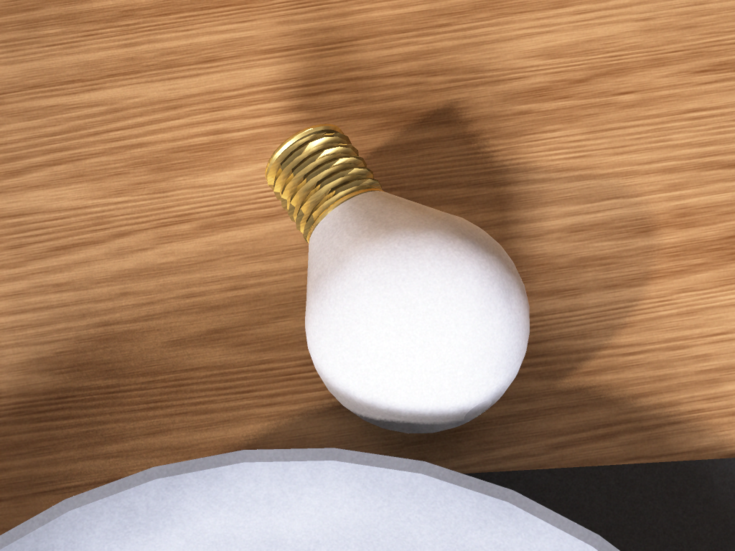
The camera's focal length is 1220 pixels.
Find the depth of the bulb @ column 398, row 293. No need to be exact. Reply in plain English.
The camera sees the bulb @ column 398, row 293 at a depth of 28 cm.
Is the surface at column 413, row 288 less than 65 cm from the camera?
Yes.
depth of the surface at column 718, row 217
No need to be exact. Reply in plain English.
The estimated depth of the surface at column 718, row 217 from the camera is 35 cm.
